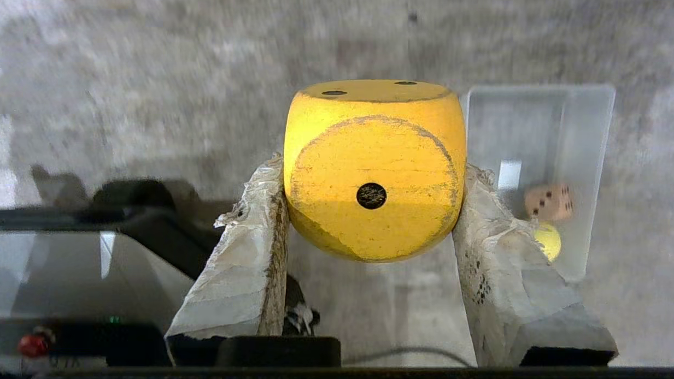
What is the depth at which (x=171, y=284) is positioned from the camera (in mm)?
331

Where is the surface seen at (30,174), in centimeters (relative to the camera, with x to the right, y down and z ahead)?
(-51.6, -2.5, 58.6)

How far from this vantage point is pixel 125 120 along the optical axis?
0.553 metres

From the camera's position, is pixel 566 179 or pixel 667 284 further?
pixel 667 284

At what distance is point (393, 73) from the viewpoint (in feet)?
1.678

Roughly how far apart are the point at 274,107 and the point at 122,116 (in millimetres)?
245

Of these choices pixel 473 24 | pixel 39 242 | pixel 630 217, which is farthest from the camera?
pixel 630 217

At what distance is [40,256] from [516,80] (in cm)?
60.6

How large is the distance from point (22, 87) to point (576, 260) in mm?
878

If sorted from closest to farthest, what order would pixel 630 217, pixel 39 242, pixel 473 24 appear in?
pixel 39 242
pixel 473 24
pixel 630 217

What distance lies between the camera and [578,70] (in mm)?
493

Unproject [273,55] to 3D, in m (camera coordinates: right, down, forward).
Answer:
(-0.095, -0.198, 0.516)

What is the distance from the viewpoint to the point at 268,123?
540 mm

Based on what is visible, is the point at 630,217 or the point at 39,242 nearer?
the point at 39,242

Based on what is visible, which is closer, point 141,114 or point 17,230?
point 17,230

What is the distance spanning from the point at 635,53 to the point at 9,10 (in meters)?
0.913

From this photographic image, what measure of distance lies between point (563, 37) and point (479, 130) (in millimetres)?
167

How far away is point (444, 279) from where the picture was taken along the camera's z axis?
1.910 feet

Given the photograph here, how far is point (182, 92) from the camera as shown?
0.537 metres

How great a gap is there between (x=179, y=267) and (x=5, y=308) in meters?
0.181

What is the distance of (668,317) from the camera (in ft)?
1.876

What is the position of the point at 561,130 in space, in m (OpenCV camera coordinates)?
(0.329, -0.087, 0.509)

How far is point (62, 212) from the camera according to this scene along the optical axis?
1.158 feet
